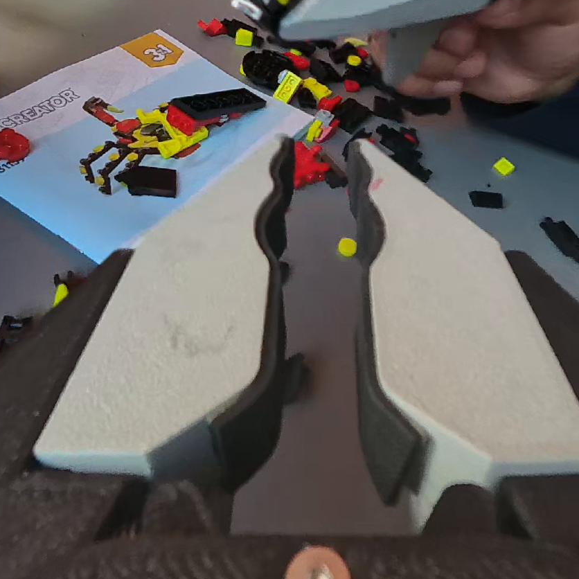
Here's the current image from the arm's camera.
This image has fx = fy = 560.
Query: camera to the point at (78, 34) distance pls
(Unit: m)
Result: About 0.278 m
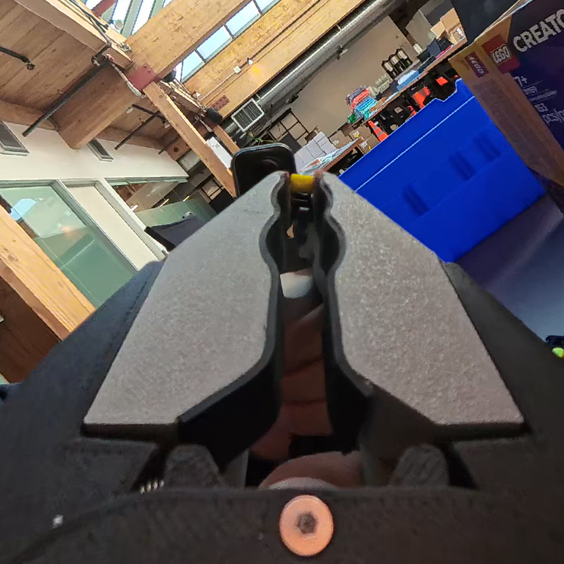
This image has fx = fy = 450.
Query: camera to the blue bin @ (448, 179) distance pls
(Unit: m)
Result: About 0.346 m
